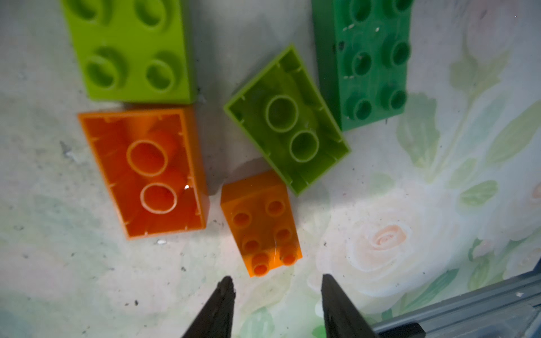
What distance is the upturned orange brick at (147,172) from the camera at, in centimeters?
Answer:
7.2 cm.
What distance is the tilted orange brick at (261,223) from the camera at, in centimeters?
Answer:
9.4 cm.
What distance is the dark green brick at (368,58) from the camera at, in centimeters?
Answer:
7.3 cm.
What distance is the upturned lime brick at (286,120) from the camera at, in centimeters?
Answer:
7.7 cm.
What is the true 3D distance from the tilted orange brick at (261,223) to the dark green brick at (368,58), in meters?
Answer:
0.080 m.
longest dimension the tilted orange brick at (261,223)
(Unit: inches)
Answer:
1.9 in.
